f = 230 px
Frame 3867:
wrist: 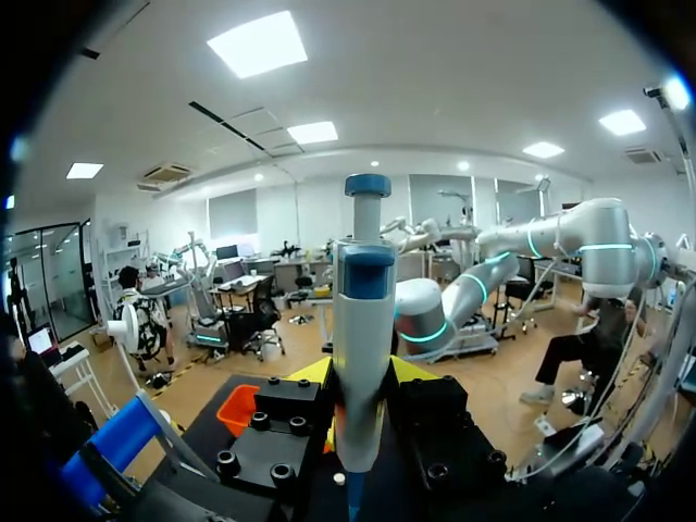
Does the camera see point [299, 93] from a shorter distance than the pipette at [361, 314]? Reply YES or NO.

NO

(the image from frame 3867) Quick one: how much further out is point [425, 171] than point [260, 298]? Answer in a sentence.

Point [425, 171] is farther from the camera than point [260, 298] by 2.36 m.

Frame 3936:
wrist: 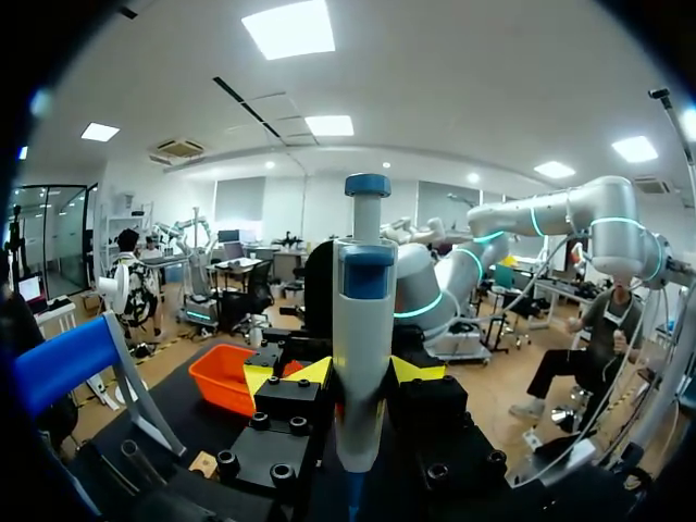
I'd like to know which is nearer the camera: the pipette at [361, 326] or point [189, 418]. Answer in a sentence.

Measured from the camera, the closer of the pipette at [361, 326] and point [189, 418] is the pipette at [361, 326].

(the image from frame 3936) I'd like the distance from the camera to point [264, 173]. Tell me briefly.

Point [264, 173] has a depth from the camera of 4.68 m.

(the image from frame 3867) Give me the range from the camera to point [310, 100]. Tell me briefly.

Point [310, 100] appears at a camera distance of 1.82 m.

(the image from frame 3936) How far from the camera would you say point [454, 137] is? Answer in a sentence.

From where the picture was taken, point [454, 137] is about 2.62 m away.

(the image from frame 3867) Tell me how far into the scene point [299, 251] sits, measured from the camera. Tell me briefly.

Measured from the camera, point [299, 251] is 4.69 m away.

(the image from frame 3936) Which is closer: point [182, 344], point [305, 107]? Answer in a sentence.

Between point [182, 344] and point [305, 107], the lens is nearest to point [182, 344].

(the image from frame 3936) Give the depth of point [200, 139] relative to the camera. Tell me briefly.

Looking through the camera, point [200, 139] is about 2.55 m away.

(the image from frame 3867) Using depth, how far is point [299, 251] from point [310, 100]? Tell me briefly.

The distance of point [299, 251] from point [310, 100] is about 3.24 m.

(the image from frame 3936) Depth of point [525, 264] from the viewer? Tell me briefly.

The camera is separated from point [525, 264] by 4.28 m.

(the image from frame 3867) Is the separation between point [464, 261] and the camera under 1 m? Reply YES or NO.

NO

